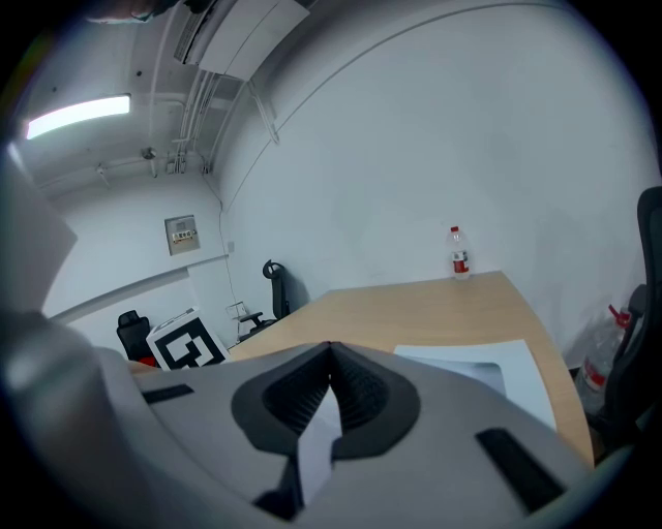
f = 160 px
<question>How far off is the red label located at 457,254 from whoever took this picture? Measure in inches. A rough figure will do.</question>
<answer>~21 inches</answer>
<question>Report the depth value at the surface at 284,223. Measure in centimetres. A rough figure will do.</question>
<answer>~123 centimetres</answer>
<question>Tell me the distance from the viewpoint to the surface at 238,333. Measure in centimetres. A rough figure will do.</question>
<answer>~208 centimetres</answer>
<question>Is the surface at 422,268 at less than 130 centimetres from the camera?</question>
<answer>yes</answer>
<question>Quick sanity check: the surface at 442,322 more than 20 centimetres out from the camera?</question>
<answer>yes</answer>
